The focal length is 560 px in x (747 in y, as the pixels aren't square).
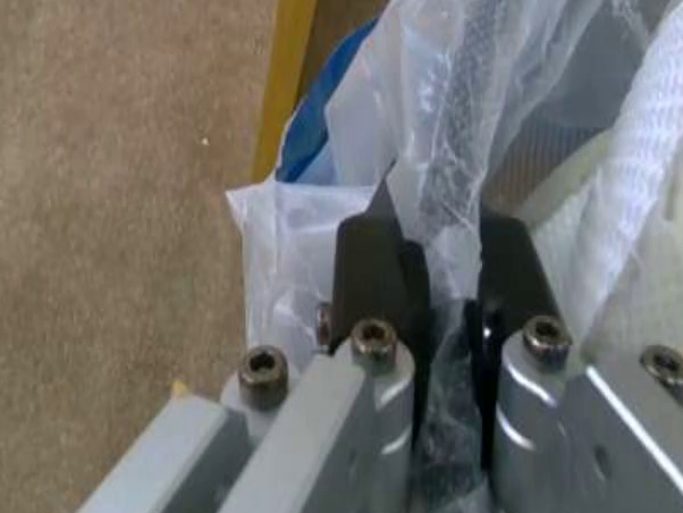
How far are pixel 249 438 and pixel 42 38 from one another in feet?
1.89

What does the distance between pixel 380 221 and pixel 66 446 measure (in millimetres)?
401

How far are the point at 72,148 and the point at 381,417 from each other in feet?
1.69

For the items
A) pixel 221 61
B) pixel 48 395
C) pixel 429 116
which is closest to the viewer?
pixel 429 116

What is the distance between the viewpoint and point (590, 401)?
0.08 m

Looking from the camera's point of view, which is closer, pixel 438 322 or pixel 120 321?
pixel 438 322

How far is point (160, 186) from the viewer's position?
0.53 metres

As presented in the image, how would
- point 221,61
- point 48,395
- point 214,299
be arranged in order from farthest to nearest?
point 221,61 → point 214,299 → point 48,395

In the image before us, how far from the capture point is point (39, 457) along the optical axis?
0.44m

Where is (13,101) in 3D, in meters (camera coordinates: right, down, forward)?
(-0.308, -0.110, 0.528)

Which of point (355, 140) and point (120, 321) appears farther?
point (120, 321)

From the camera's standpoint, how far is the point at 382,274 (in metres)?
0.11

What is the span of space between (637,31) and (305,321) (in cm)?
11.3

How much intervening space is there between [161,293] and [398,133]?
39.9 centimetres

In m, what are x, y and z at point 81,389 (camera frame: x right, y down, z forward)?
(-0.207, 0.079, 0.458)

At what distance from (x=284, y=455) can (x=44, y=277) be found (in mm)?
472

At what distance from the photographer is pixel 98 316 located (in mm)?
480

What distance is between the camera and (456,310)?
0.11 metres

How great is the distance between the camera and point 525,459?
94 mm

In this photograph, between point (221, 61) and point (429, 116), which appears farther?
point (221, 61)

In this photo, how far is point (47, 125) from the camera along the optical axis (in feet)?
1.73

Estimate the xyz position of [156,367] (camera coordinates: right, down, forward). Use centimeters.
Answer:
(-15.5, 6.9, 47.7)

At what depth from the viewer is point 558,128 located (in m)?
0.16
